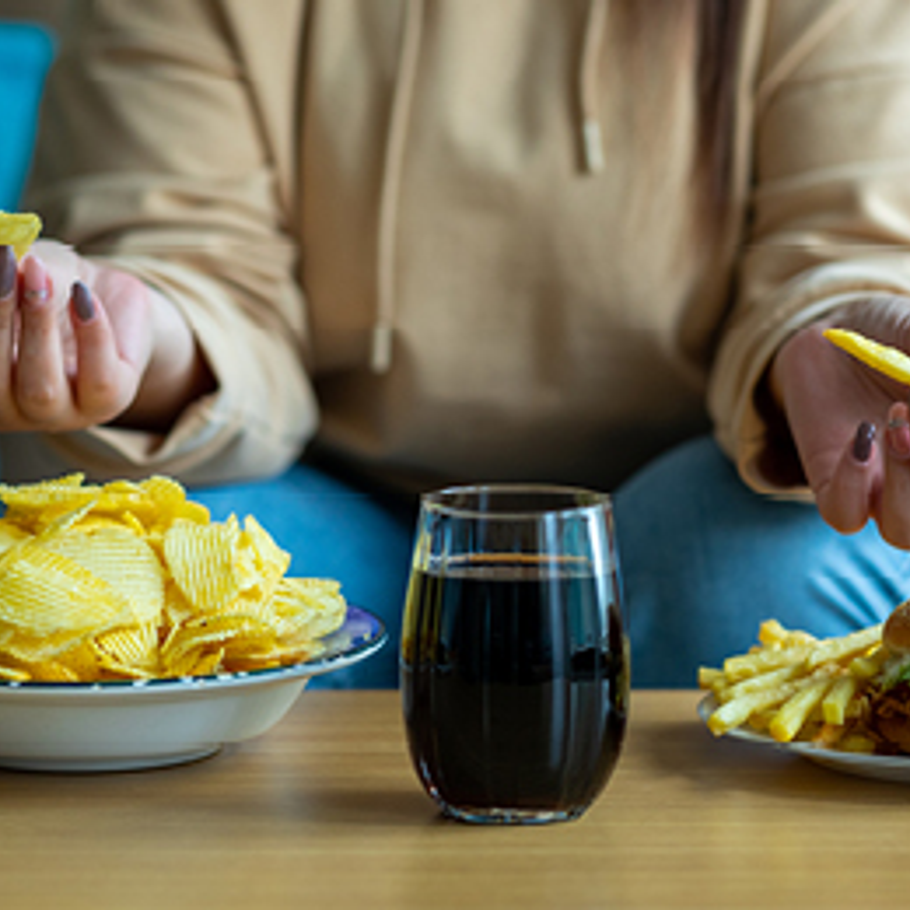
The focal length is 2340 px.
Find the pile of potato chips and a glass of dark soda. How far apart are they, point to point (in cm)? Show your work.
Pile of potato chips: at (89, 589), depth ≈ 86.1 cm
Glass of dark soda: at (516, 652), depth ≈ 81.0 cm
Offset in the image plane ≈ 15.8 cm
Depth offset = 86.1 − 81.0 = 5.1 cm
Distance = √(offset in the image plane² + depth offset²) = √(15.8² + 5.1²) = 16.6 cm
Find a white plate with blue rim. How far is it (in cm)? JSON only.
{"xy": [89, 705], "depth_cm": 86.8}
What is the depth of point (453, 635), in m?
0.817
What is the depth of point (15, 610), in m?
0.849
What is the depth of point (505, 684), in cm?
81.1
